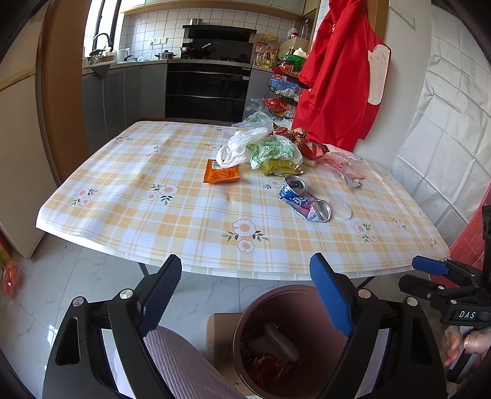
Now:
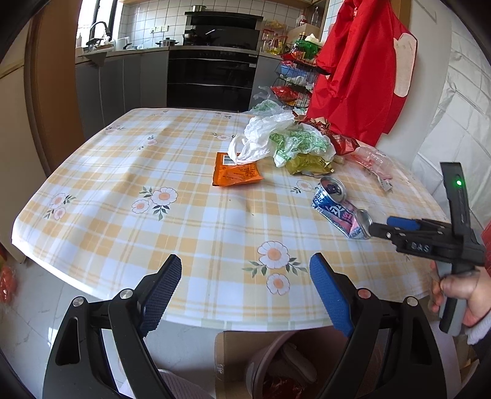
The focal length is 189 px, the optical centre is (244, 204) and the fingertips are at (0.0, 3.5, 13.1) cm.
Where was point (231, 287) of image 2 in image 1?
[212, 246]
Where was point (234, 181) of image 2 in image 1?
[220, 180]
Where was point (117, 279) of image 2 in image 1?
[134, 241]
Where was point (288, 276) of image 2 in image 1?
[253, 242]
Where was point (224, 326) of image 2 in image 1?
[207, 272]
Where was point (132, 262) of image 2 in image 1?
[145, 230]
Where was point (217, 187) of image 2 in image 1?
[207, 184]
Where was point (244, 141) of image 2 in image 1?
[228, 150]
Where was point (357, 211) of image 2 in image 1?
[316, 201]
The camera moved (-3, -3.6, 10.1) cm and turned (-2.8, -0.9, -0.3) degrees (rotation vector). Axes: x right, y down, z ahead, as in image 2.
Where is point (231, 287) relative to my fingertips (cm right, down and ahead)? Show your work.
Match in image 1: (212, 246)
Lens distortion: too large to triangulate
Depth by eye: about 18.0 cm
Right of the camera: about -1.3 cm
Down from the camera: about 8.5 cm
Offset = (right, down, depth) - fingertips = (-1.3, 8.5, 18.0) - (0.0, 3.5, 13.1) = (-1.3, 5.0, 4.9) cm
Is that point where the fingertips would close? no
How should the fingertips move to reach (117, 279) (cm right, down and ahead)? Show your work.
Match in image 1: (134, 241)
Lens distortion: too large to triangulate
Depth by eye: about 15.7 cm
Right of the camera: about -13.6 cm
Down from the camera: about 8.0 cm
Offset = (right, down, depth) - fingertips = (-13.6, 8.0, 15.7) - (0.0, 3.5, 13.1) = (-13.6, 4.5, 2.6) cm
Is that point where the fingertips would close? no
